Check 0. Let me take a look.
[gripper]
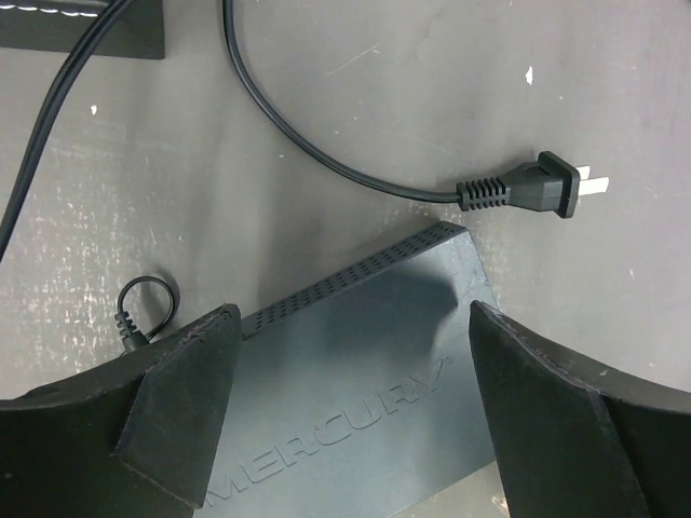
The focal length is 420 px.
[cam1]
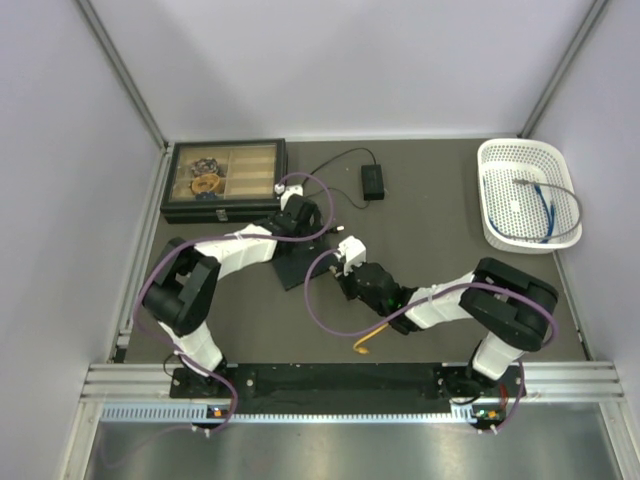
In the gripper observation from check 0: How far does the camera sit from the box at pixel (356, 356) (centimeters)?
Maybe 15.5 centimeters.
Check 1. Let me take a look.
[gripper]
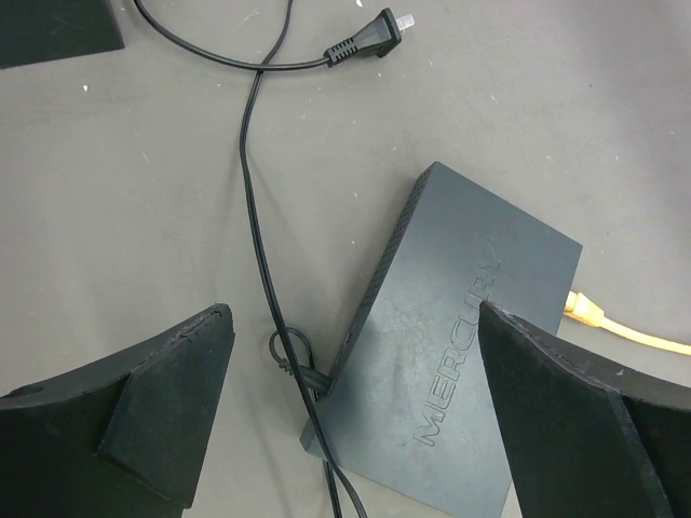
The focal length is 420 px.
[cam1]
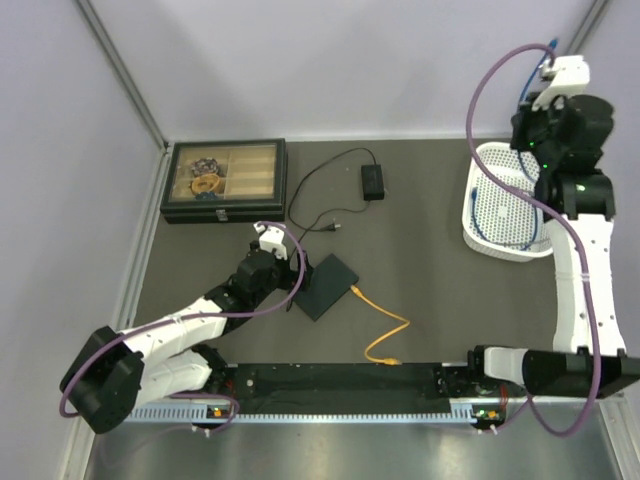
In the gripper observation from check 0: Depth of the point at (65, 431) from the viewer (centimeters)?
Looks like 6.1 centimeters.
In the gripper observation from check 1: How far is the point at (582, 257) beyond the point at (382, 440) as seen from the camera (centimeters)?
The gap is 7.4 centimeters.
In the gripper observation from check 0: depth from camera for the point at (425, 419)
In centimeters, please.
I'd estimate 16.6 centimeters.
